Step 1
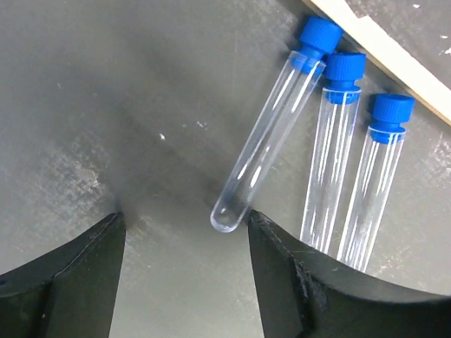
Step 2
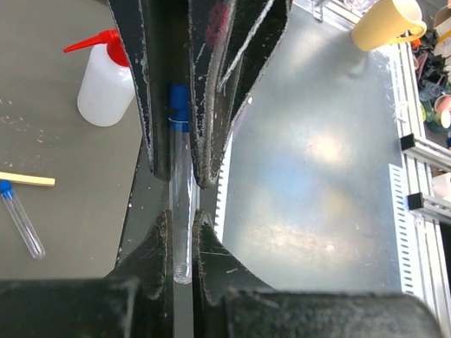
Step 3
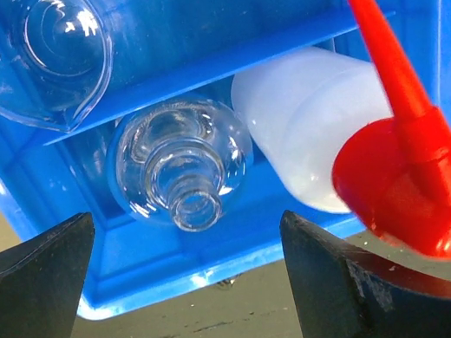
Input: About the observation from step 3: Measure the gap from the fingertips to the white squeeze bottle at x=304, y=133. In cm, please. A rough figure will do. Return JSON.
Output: {"estimate_cm": 6}
